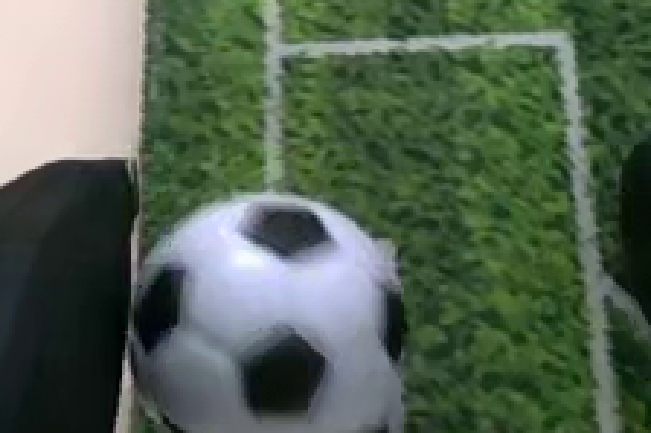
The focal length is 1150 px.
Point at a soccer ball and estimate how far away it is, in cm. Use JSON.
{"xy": [268, 338], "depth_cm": 8.9}
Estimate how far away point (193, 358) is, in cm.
9.0
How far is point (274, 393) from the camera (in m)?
0.09
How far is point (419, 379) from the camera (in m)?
0.11
